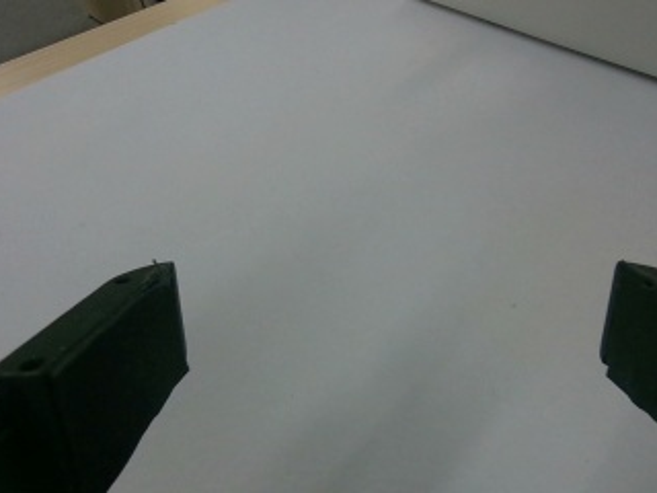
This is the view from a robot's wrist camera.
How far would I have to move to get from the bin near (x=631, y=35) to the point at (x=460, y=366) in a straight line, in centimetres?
roughly 25.9 centimetres
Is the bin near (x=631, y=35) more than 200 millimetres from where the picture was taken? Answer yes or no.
yes
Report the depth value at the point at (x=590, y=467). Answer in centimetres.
roughly 15.3 centimetres
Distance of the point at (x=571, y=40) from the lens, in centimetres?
roughly 31.1 centimetres
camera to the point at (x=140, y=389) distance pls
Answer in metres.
roughly 0.079 metres
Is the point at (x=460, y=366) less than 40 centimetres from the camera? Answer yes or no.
yes
